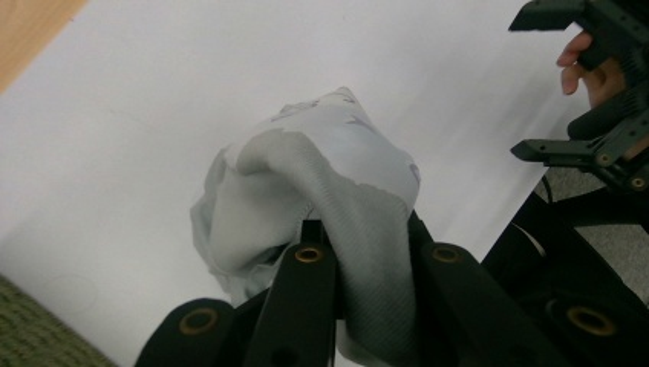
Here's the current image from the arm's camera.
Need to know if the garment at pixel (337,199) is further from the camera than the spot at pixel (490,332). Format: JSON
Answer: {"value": true}
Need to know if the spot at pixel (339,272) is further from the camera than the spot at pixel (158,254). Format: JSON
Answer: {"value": false}
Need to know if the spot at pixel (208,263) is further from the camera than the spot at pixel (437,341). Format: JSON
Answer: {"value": true}
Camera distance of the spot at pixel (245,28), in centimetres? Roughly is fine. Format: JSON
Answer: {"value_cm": 35}
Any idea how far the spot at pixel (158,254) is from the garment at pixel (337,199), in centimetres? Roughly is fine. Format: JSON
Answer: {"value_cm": 31}
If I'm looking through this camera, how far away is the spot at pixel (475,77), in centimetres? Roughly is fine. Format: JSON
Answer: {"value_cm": 36}
